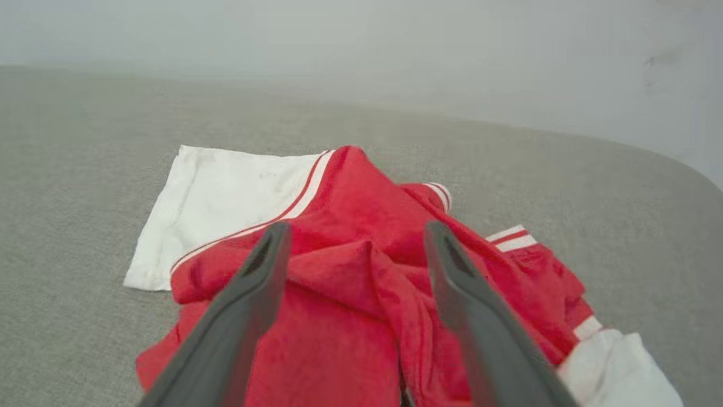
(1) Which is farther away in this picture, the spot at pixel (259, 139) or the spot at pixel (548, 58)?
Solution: The spot at pixel (548, 58) sits farther back.
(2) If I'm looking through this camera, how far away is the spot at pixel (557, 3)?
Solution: About 43.1 cm from the camera.
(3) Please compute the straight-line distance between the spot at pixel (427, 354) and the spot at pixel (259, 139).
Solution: It's about 25.6 cm.
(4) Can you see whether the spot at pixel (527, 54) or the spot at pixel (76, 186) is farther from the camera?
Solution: The more distant is the spot at pixel (527, 54).
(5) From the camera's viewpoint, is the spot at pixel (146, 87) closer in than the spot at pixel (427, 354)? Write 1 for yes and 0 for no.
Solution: 0
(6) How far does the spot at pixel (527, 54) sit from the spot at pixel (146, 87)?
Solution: Approximately 50.4 cm.
